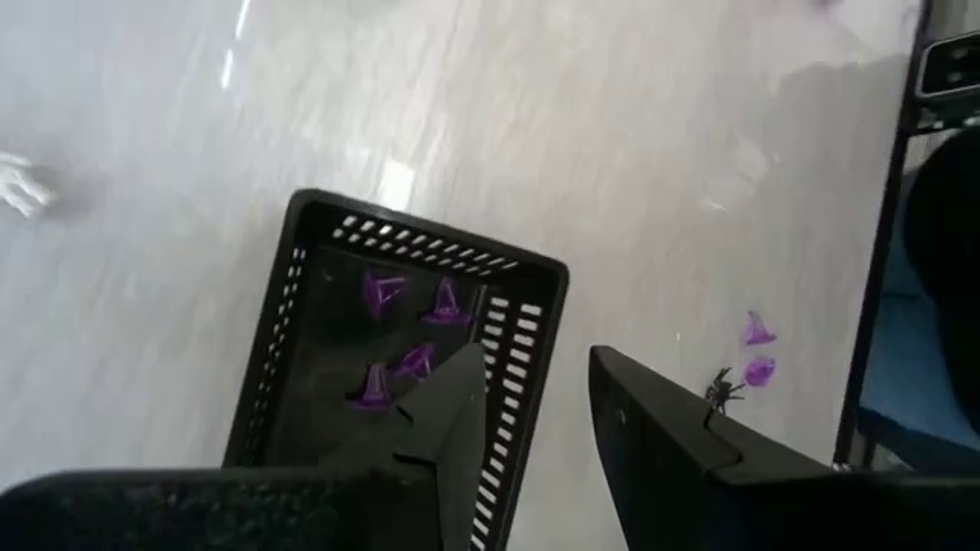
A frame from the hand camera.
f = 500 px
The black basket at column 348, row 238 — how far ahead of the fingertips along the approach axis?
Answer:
10.2 cm
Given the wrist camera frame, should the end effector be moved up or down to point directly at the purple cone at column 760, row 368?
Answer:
down
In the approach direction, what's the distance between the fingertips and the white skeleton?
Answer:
7.1 cm
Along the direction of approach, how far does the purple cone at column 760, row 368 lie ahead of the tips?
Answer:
20.3 cm
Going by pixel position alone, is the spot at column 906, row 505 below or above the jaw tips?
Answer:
below
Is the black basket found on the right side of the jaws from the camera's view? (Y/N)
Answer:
N
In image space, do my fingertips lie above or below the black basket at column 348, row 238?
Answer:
below
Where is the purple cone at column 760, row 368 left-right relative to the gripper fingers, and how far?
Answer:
17.2 cm right
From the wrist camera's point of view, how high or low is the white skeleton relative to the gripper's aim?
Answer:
2.6 cm up
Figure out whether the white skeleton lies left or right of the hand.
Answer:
left
